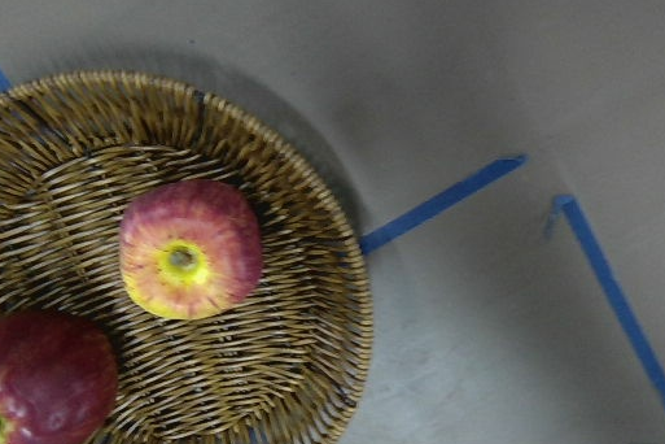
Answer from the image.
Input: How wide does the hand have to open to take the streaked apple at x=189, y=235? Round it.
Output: It's about 6 cm across.
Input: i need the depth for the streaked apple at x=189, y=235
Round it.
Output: About 28 cm from the camera.
